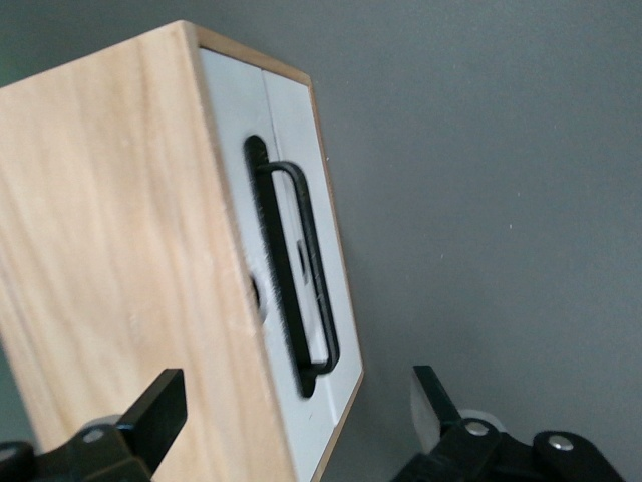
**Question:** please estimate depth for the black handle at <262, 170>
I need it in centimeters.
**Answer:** 27.5 cm

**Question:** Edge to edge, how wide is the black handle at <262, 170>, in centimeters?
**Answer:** 3.6 cm

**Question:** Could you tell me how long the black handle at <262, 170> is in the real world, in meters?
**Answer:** 0.167 m

